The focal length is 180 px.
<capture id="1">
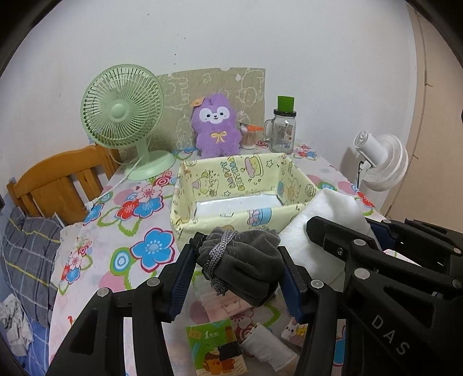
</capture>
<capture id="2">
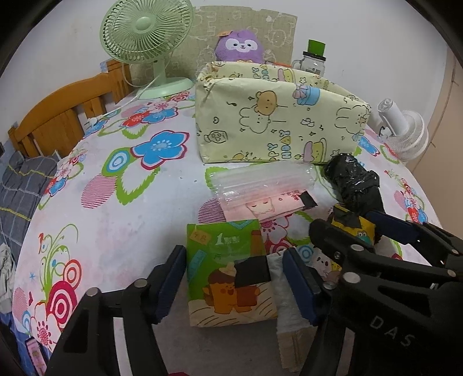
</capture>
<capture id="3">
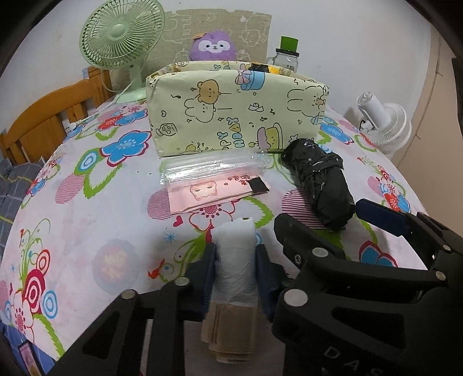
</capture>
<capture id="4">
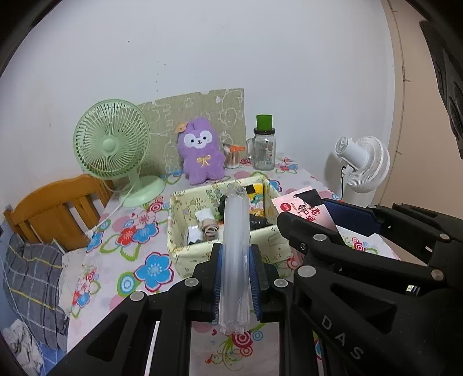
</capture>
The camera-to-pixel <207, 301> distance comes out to 7.0 cm.
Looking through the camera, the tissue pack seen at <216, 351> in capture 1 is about 13.5 cm away.
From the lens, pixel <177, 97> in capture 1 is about 49.6 cm away.
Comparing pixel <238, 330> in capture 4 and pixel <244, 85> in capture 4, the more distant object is pixel <244, 85> in capture 4.
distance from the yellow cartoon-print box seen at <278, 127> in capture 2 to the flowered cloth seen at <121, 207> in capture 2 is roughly 17.8 cm
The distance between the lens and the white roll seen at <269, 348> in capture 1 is 14.2 cm.
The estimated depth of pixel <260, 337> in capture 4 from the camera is 19.7 cm.
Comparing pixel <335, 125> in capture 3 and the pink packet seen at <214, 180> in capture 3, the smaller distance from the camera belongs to the pink packet seen at <214, 180> in capture 3.
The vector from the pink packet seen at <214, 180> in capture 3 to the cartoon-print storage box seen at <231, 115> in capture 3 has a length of 6.9 cm.
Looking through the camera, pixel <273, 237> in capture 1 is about 11.4 cm away.
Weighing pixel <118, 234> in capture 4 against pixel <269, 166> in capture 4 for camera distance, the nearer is pixel <118, 234> in capture 4.
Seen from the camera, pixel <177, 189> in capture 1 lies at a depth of 23.5 cm.
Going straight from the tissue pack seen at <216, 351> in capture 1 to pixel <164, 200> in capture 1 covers 32.1 cm.
